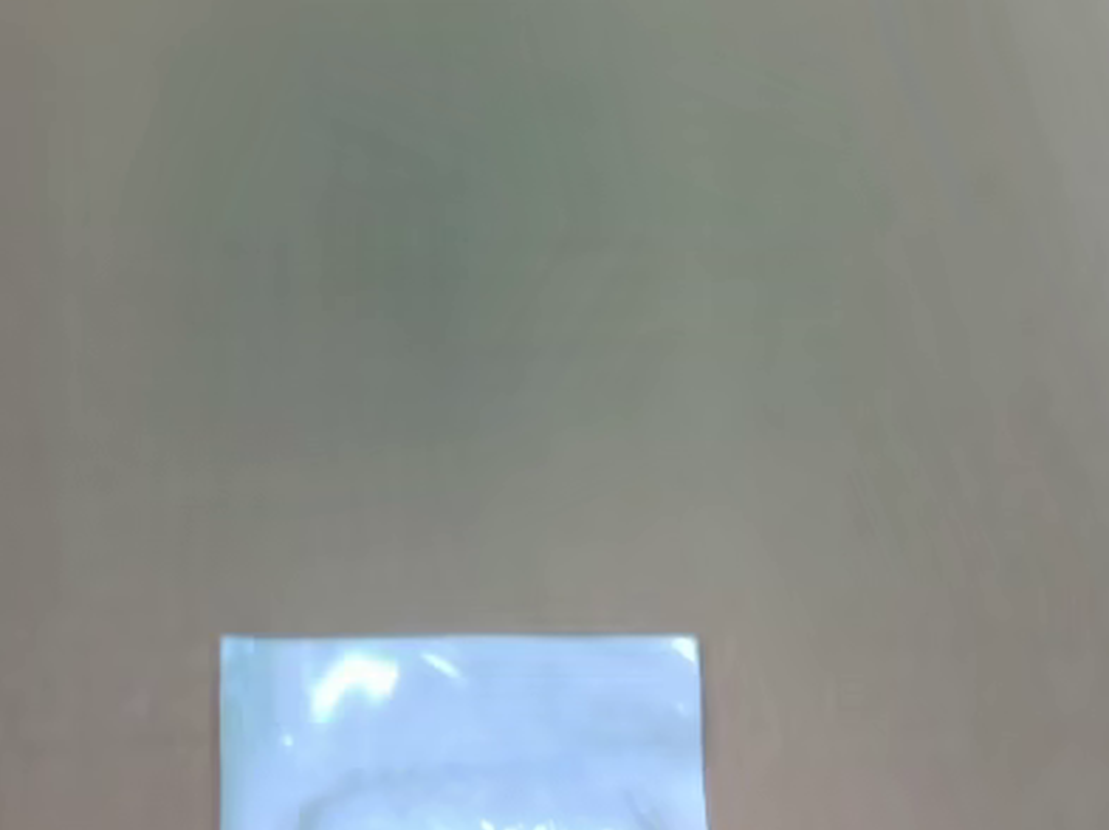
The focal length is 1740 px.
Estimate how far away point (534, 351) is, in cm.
28.7
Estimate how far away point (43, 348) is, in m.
0.28
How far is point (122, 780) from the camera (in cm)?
24.7
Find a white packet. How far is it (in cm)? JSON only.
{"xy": [458, 749], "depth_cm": 25.3}
